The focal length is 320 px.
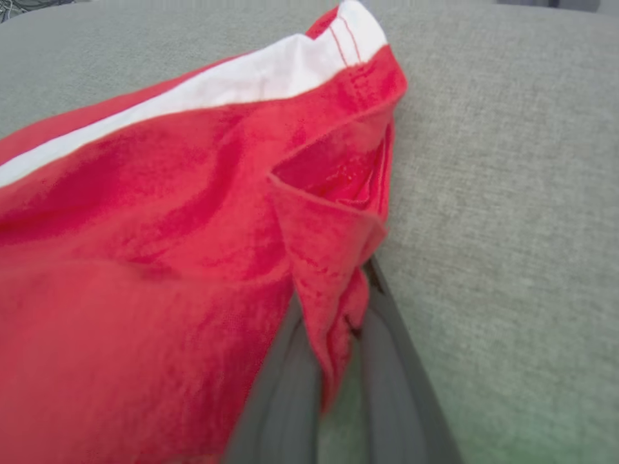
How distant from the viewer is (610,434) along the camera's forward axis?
0.080m

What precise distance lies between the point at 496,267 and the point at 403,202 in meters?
0.045

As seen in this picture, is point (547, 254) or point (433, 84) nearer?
point (547, 254)

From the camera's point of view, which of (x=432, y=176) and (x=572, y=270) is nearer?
(x=572, y=270)

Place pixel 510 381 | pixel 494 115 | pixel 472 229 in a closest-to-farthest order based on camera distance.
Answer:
pixel 510 381
pixel 472 229
pixel 494 115

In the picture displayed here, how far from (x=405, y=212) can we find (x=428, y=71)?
0.083m

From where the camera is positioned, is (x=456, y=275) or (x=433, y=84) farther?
(x=433, y=84)

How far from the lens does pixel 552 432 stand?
0.276 feet

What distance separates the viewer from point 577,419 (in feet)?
0.275

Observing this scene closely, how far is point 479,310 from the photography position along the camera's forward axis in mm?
105

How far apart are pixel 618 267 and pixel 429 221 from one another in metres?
0.069

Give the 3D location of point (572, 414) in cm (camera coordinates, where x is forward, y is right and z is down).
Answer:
(8.5, 7.9, 5.5)

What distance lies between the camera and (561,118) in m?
0.130

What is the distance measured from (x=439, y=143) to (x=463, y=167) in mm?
17

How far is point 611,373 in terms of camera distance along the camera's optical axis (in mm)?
86

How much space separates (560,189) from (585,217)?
15mm

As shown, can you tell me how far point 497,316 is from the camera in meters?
0.102

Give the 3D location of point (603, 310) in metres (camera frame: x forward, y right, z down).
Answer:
(0.095, 0.099, 0.027)

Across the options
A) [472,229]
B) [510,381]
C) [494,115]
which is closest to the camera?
[510,381]

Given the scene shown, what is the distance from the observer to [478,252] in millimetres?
114

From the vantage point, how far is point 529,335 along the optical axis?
0.097 meters

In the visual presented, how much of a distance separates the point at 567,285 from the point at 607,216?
0.036m

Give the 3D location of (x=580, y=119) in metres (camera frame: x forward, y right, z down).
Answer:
(0.127, 0.122, -0.051)
